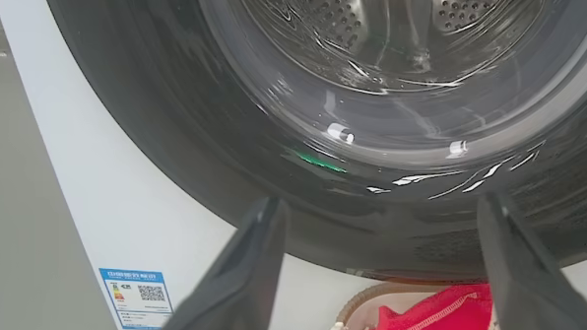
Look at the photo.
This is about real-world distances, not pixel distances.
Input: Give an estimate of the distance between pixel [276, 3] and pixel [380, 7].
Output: about 8.9 cm
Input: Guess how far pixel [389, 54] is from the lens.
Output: about 41.7 cm
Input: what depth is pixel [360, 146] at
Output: about 42.0 cm
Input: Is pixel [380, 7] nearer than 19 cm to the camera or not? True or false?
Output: false
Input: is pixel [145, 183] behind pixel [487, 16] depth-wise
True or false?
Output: true
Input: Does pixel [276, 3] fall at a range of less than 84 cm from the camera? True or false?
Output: true
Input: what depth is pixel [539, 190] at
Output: about 36.9 cm
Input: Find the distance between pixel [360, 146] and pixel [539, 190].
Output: about 15.5 cm
